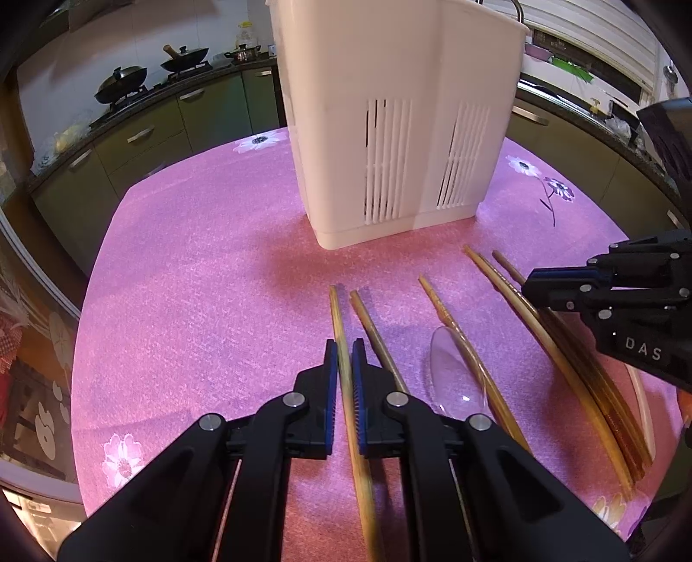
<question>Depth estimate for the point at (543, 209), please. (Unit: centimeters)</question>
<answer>20.7</answer>
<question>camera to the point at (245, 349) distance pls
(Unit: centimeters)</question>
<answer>13.2</answer>
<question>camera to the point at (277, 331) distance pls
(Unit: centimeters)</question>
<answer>13.8</answer>
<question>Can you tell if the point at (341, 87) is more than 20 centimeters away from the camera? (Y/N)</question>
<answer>N</answer>
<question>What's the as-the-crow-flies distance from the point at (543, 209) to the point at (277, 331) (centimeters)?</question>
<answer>26.9</answer>
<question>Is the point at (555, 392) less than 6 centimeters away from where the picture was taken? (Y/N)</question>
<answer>N</answer>
